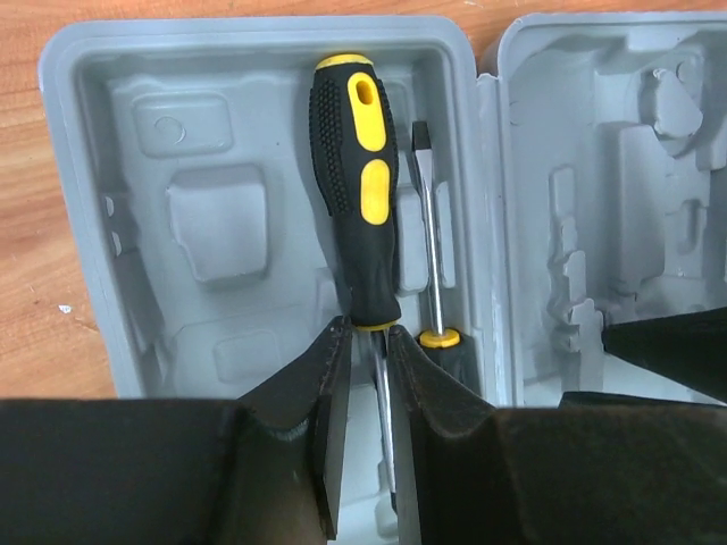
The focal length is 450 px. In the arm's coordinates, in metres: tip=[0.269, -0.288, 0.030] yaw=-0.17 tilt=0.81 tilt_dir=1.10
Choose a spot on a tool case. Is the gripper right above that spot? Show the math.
Tool case: pixel (579, 147)
Where the gripper would land: (368, 331)
Offset right in the picture ≈ 0.090 m
Offset up in the picture ≈ 0.069 m
Picture right, in the arm's axes = (cos(yaw), sin(yaw)) = (cos(-0.17), sin(-0.17)) = (0.986, -0.169)
Picture up, in the arm's axes = (-sin(yaw), cos(yaw)) = (0.169, 0.986)
Move = offset right × picture right + offset up × picture up = 0.090 × (0.986, -0.169) + 0.069 × (0.169, 0.986) = (0.100, 0.053) m
New position = tip + move = (0.269, -0.288) + (0.100, 0.053) = (0.369, -0.235) m
Length of the move = √(0.100² + 0.053²) = 0.113 m
Lined up (within 0.02 m)? 0.113 ≥ 0.02, so no
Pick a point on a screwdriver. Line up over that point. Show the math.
Screwdriver: pixel (352, 124)
Where the gripper would land: (368, 331)
Offset right in the picture ≈ -0.010 m
Offset up in the picture ≈ 0.064 m
Picture right, in the arm's axes = (cos(yaw), sin(yaw)) = (cos(-0.17), sin(-0.17)) = (0.986, -0.169)
Picture up, in the arm's axes = (-sin(yaw), cos(yaw)) = (0.169, 0.986)
Move = offset right × picture right + offset up × picture up = -0.010 × (0.986, -0.169) + 0.064 × (0.169, 0.986) = (0.001, 0.065) m
New position = tip + move = (0.269, -0.288) + (0.001, 0.065) = (0.270, -0.223) m
Length of the move = √(0.001² + 0.065²) = 0.065 m
Lined up before moving (within 0.02 m)? 0.065 ≥ 0.02, so no
